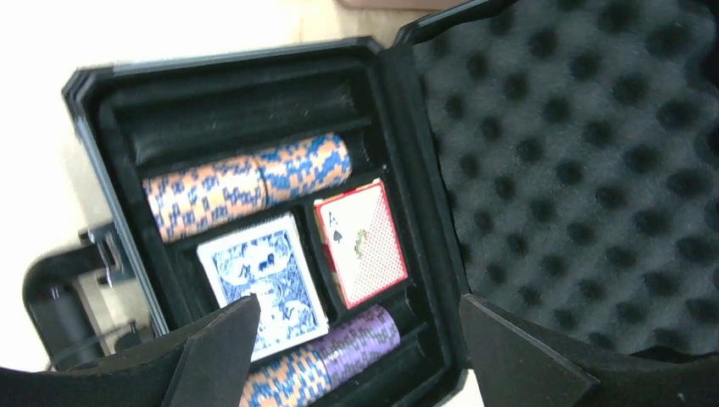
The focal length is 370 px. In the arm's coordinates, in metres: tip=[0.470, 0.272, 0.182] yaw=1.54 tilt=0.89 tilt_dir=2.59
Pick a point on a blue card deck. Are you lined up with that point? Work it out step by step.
Blue card deck: at (253, 262)
Where the gripper would land if it went straight down: (262, 260)
Gap right in the image: about -0.006 m
Gap up in the image: about -0.001 m
Image right, in the arm's axes = (cos(yaw), sin(yaw)) = (cos(1.54), sin(1.54)) = (0.031, 1.000)
Image up, in the arm's axes = (-sin(yaw), cos(yaw)) = (-1.000, 0.031)
Move = gap right * image right + gap up * image up = -0.006 * (0.031, 1.000) + (-0.001) * (-1.000, 0.031) = (0.001, -0.006) m
New position = tip + move = (0.470, 0.272) + (0.001, -0.006) = (0.471, 0.266) m
Length of the move = sqrt(0.001^2 + (-0.006)^2) = 0.006 m
Lined up (within 0.02 m)? 0.006 < 0.02, so yes
